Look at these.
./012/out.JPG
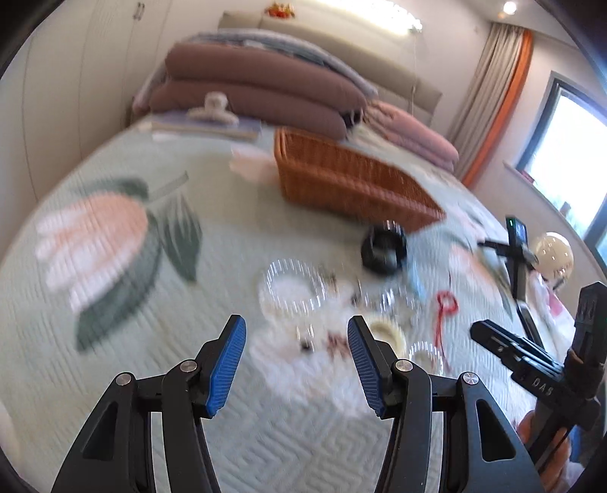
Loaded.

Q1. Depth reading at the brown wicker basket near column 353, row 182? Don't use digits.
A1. eleven inches

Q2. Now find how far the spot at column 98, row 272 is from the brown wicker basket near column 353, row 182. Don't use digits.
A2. twelve inches

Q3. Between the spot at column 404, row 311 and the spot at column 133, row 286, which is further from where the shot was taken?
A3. the spot at column 404, row 311

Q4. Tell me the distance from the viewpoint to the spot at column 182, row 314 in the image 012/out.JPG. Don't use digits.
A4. six inches

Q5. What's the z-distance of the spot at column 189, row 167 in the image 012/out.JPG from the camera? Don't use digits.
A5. twelve inches

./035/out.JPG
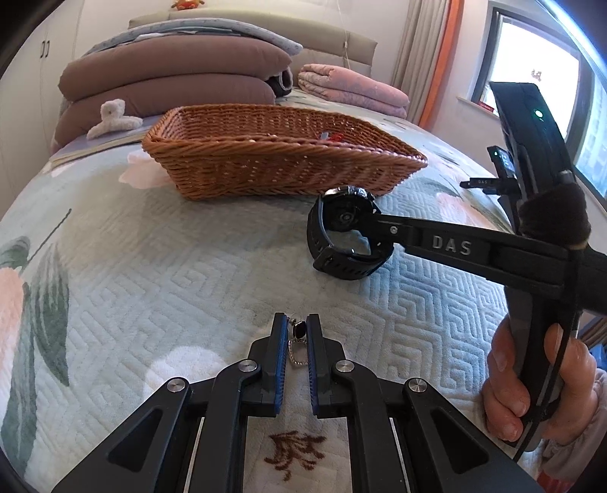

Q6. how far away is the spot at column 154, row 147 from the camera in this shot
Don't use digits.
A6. five inches

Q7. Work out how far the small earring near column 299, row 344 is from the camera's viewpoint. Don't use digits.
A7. five inches

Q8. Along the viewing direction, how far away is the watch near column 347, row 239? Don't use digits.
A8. eight inches

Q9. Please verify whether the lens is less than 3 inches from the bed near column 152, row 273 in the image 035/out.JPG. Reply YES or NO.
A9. NO

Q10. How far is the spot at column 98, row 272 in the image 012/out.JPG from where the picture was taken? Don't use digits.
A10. six inches

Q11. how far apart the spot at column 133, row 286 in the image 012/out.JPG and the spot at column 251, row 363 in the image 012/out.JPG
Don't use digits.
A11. five inches

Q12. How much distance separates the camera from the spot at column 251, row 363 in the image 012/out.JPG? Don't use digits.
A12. six inches

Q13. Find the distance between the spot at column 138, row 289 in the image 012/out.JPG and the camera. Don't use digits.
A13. six inches

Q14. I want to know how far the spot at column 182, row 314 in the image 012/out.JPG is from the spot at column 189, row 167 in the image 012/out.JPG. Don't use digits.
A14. ten inches

